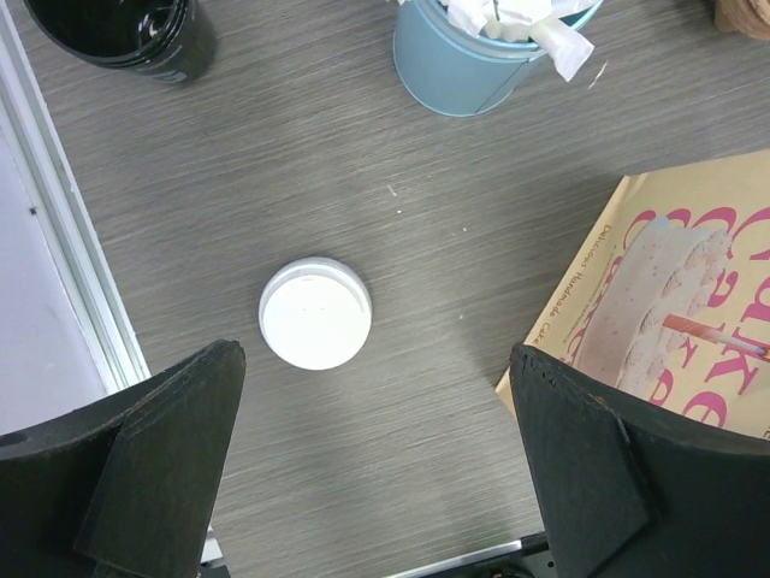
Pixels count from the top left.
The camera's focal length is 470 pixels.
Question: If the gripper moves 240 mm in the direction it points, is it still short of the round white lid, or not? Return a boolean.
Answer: false

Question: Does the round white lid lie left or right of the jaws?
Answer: The lateral correction needed for the round white lid is to the left.

